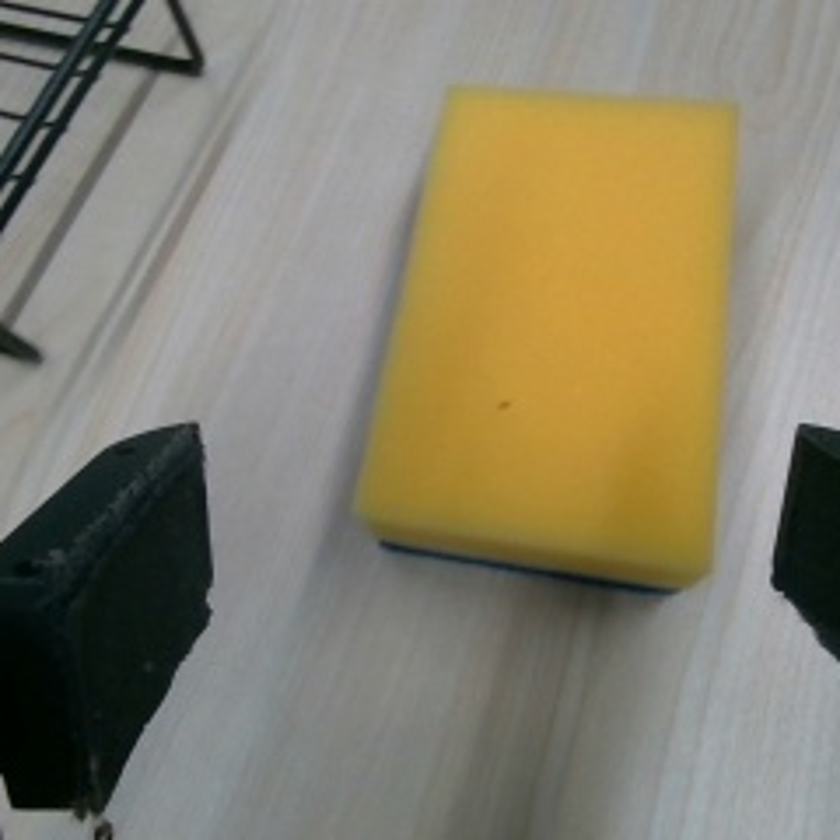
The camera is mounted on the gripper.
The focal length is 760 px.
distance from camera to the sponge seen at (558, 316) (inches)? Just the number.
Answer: 6.2
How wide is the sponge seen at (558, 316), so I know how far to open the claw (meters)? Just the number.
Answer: 0.068
